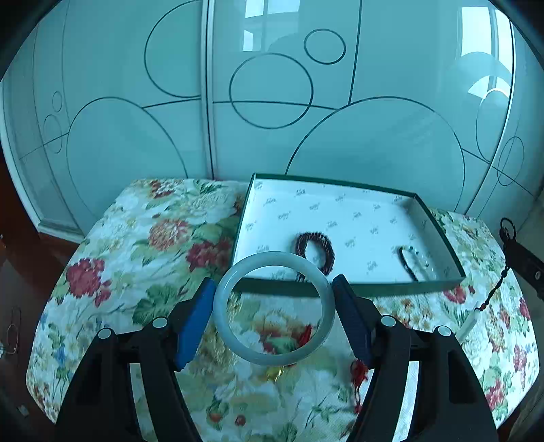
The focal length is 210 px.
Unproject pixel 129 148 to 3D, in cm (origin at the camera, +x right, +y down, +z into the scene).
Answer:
(-35.1, -19.2, 38.8)

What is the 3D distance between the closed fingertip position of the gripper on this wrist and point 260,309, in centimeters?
9.7

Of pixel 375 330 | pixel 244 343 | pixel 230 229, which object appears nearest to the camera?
pixel 375 330

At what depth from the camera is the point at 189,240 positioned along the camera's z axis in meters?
0.277

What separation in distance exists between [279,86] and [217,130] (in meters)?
0.147

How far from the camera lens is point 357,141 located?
36.0 cm

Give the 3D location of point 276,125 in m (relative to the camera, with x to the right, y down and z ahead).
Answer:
(0.004, -0.189, 0.356)

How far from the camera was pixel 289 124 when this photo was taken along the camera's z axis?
0.353m

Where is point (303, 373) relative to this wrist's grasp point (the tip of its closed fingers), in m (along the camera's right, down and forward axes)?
(0.027, 0.103, 0.030)

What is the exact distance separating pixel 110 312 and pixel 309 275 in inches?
9.44

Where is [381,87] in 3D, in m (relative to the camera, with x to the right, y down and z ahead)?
(0.195, -0.254, 0.279)

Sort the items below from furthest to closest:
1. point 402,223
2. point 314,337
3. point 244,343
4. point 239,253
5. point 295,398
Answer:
point 402,223 → point 239,253 → point 244,343 → point 295,398 → point 314,337

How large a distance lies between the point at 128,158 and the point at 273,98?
379mm

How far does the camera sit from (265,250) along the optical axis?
270 millimetres

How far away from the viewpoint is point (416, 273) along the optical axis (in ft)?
0.817

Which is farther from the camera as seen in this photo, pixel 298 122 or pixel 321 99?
pixel 298 122

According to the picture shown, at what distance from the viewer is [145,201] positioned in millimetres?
336

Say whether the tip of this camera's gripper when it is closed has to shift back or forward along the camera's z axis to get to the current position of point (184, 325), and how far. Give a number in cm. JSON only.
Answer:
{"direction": "back", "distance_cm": 5.8}

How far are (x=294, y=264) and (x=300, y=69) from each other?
1.085 ft

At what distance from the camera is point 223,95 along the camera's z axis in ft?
1.046

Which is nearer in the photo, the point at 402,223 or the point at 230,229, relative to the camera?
the point at 230,229

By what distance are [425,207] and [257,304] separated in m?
0.346

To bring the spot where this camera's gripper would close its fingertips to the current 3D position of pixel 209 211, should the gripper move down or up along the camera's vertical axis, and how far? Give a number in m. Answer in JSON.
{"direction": "up", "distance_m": 0.060}

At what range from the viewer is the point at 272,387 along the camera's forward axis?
0.149 metres

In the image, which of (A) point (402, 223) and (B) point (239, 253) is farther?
(A) point (402, 223)

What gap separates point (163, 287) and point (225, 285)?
14.9cm

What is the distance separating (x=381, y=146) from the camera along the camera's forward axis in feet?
1.176
